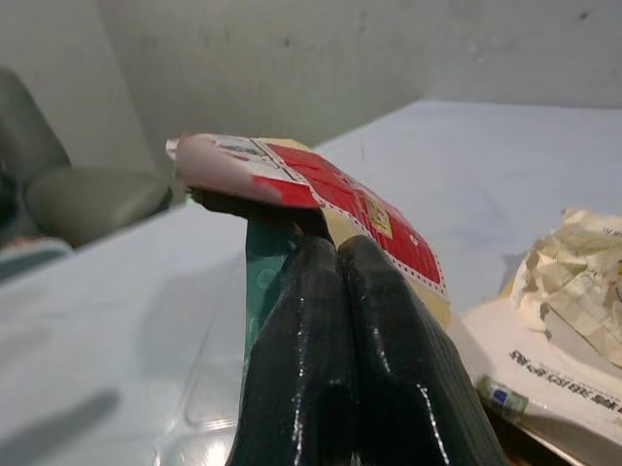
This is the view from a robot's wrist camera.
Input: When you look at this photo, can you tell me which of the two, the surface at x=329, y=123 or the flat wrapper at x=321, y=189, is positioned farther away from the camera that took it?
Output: the surface at x=329, y=123
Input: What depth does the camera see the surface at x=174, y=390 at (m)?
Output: ~0.207 meters
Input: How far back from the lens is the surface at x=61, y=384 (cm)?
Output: ~22.1 centimeters
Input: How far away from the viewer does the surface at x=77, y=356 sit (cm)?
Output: ~23.8 centimeters
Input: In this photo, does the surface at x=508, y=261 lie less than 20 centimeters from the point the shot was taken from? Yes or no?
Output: no
